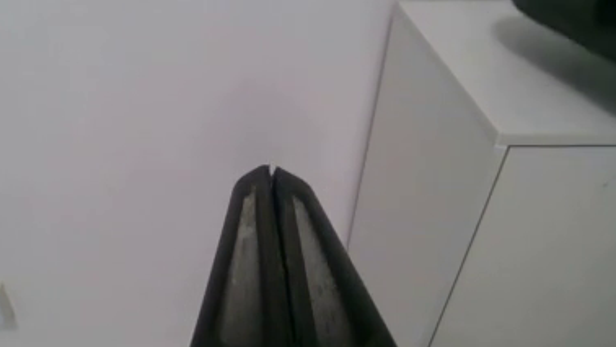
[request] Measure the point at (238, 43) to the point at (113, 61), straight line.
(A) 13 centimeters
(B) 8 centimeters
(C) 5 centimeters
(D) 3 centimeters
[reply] A
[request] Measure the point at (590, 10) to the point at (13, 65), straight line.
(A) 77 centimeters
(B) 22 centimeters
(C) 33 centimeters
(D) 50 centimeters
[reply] D
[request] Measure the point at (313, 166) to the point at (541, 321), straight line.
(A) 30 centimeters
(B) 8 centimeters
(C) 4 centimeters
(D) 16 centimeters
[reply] A
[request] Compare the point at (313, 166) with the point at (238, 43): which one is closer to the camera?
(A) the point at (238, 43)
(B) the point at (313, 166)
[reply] A
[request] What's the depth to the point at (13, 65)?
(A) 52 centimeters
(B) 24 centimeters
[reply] A
